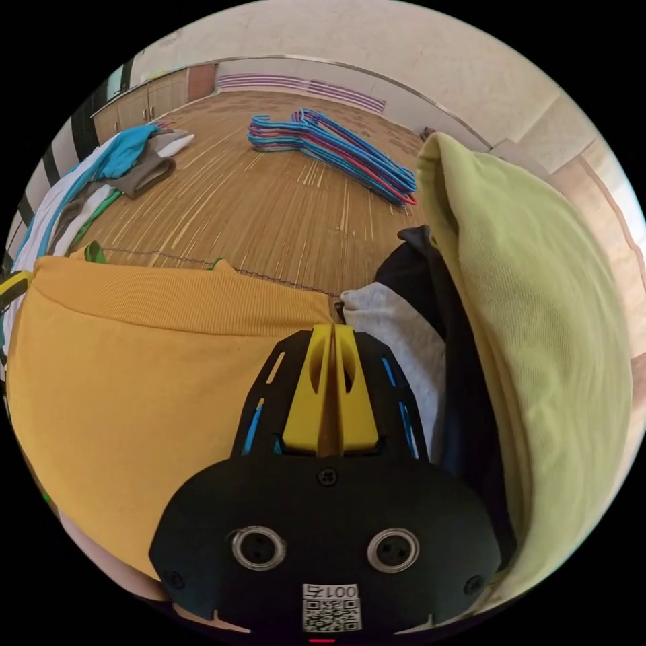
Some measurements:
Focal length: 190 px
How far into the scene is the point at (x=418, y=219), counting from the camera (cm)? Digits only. 36
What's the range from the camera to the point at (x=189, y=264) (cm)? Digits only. 18
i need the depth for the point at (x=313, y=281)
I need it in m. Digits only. 0.22
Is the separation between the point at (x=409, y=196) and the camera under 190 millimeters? No
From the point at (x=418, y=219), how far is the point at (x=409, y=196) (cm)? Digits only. 7
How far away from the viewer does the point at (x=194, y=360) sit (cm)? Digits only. 13
